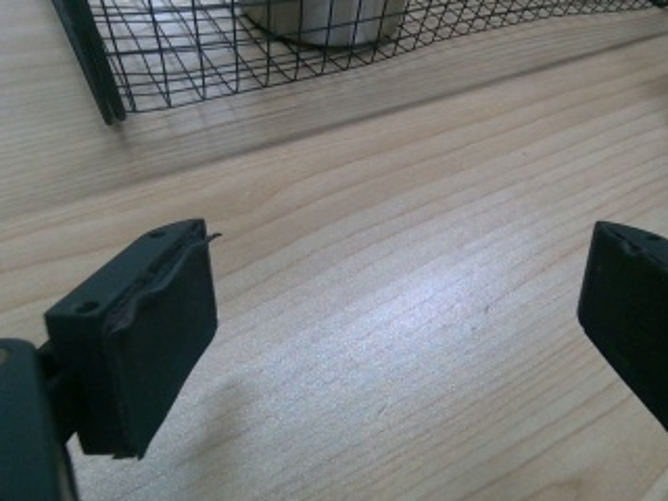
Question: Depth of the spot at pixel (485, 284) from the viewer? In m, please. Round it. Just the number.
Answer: 0.15

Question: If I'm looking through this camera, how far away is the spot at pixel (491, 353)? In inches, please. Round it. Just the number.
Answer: 5

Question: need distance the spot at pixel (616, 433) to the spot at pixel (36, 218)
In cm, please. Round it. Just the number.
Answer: 19

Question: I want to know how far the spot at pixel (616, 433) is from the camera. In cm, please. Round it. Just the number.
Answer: 13

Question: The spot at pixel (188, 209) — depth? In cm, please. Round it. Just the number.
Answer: 16

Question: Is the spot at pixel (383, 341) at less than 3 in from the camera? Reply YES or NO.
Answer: NO.

